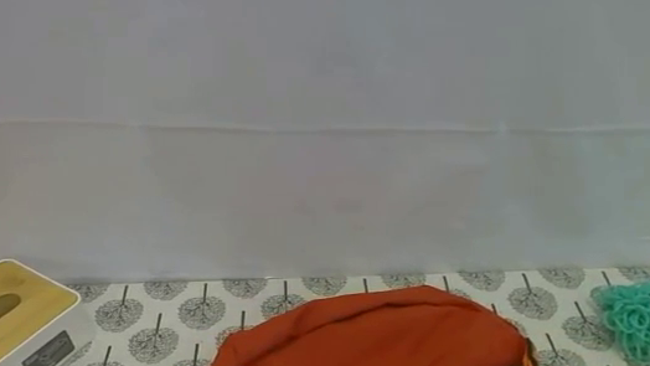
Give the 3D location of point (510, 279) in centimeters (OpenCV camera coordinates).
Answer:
(20.5, 11.9, 64.9)

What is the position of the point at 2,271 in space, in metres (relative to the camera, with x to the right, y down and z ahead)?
(-0.322, 0.097, 0.575)

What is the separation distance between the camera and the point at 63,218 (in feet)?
1.963

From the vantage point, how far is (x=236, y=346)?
52.3 cm

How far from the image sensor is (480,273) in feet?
2.156

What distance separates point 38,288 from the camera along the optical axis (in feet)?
1.811

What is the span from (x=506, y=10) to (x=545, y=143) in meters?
0.149

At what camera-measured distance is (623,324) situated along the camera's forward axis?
1.807 ft

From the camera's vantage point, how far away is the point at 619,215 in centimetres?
63.1

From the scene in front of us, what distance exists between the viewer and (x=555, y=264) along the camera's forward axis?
0.663 meters

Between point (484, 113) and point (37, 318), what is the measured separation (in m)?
0.459

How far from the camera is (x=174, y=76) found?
506mm

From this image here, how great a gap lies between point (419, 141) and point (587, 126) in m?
0.158

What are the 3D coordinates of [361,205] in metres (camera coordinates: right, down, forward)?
(0.037, 0.027, 0.607)

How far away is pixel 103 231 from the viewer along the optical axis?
607mm

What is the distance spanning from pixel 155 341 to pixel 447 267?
1.070ft

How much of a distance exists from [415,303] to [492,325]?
0.075m
